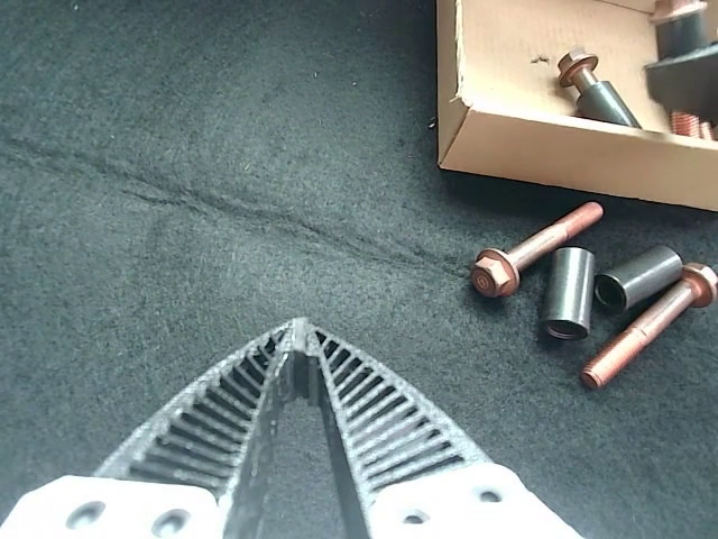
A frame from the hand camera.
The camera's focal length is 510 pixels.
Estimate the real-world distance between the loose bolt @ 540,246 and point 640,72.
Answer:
6.2 inches
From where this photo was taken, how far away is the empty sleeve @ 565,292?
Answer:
8.2 inches
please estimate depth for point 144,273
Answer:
7.6 inches
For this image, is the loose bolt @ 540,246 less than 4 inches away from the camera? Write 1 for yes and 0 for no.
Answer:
0
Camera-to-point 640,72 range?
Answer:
11.8 inches
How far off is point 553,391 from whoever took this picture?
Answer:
7.9 inches
